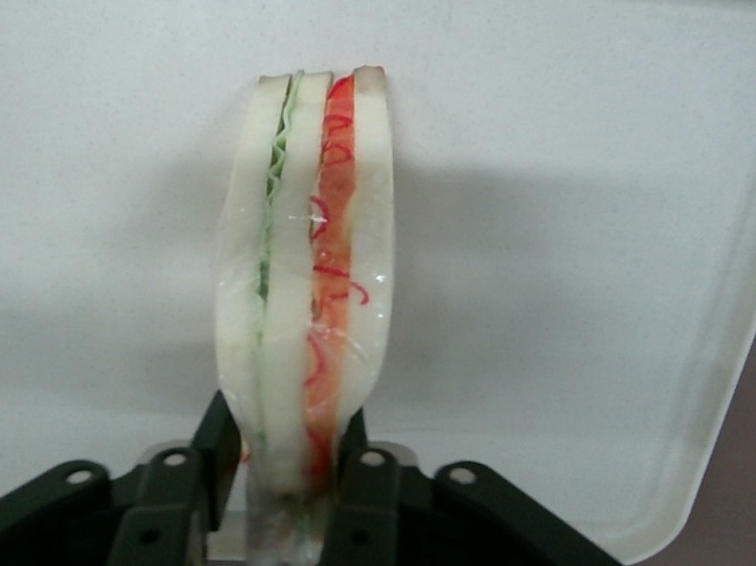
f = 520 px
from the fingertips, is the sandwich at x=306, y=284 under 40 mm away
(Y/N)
N.

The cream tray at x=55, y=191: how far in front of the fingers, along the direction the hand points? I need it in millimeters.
That'd be 47 mm.

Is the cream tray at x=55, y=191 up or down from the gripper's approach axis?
In the end effector's frame, the vertical direction toward the cream tray at x=55, y=191 is up.

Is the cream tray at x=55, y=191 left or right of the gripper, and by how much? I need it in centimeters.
For the cream tray at x=55, y=191: 9 cm to the left.

